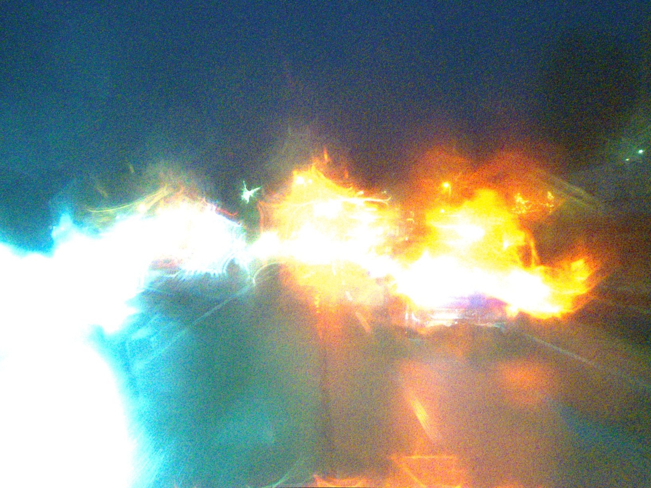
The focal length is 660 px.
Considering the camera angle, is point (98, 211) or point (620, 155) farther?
point (98, 211)

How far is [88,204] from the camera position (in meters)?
67.6

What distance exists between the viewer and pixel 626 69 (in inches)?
458

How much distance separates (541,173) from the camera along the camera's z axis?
2711cm

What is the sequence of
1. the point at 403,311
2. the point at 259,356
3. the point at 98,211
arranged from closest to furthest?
the point at 259,356
the point at 403,311
the point at 98,211

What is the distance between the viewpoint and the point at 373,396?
6.62 metres

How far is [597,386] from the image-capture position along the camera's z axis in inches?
283

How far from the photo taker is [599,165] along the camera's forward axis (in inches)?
467

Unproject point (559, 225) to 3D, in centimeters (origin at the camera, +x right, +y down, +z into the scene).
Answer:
(965, -73, 2711)

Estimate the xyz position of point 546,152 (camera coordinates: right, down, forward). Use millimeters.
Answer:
(9027, -3583, 26881)

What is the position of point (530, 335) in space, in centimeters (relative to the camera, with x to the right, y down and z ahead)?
(285, 121, 915)

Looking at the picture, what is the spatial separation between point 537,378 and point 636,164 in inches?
233

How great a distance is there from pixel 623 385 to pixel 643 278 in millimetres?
17100

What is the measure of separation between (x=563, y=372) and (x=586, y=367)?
0.47 meters

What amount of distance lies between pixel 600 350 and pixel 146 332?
679 centimetres

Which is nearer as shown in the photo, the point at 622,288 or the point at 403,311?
the point at 403,311

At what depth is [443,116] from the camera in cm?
2759

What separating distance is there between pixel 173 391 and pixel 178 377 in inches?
17.4

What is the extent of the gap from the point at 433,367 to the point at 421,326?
3.01 ft

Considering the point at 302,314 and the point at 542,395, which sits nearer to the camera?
the point at 542,395

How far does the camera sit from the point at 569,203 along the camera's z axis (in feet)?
87.3

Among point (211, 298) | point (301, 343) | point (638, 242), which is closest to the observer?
point (301, 343)

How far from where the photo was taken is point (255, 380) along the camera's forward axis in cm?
718
